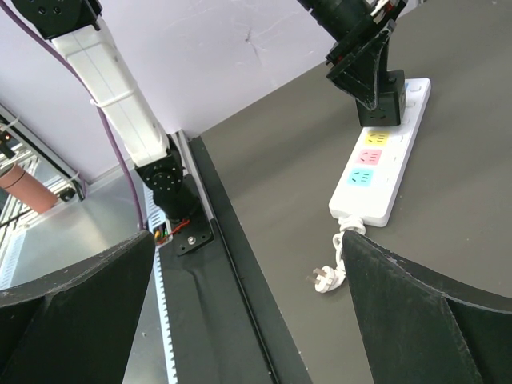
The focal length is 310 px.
### If you had to point to where the white power strip at pixel (365, 194) isn't, would you point right or left of centre?
left

### In a coordinate system for this image where y increases upward, would the white power strip at pixel (365, 194) get a lower y value than the black adapter cube at pixel (388, 114)?
yes

### What sign is the black adapter cube at pixel (388, 114)'s horizontal offset from centre if leftward counts as positive, positive or negative?
negative

### In a left-right mirrored copy of this photo, which side shows the black adapter cube at pixel (388, 114), left or right?
left

